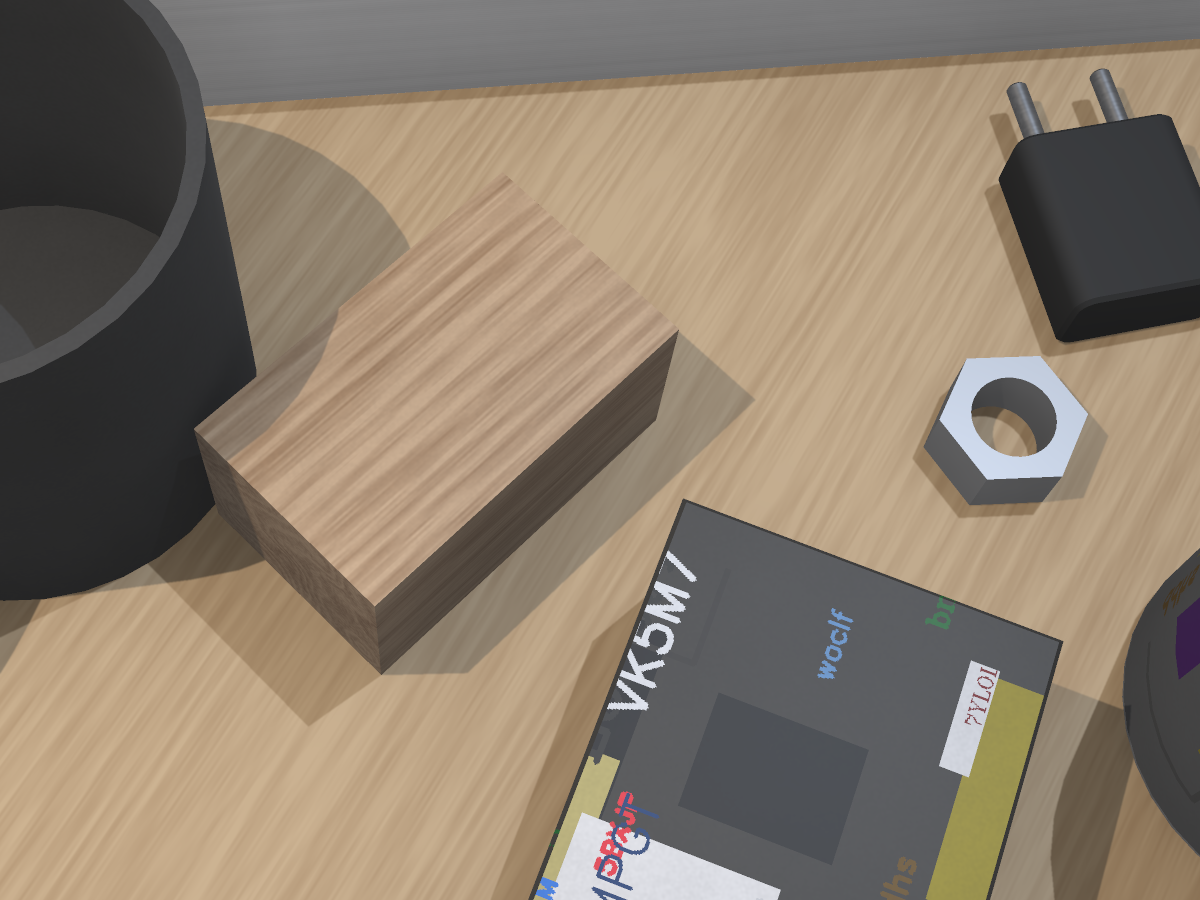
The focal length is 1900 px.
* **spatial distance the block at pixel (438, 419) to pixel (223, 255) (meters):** 0.046
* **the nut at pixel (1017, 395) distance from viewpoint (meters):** 0.378
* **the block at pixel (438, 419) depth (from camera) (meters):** 0.330
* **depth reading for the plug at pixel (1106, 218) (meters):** 0.382
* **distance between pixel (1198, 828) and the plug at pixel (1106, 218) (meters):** 0.122
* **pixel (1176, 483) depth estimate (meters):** 0.381
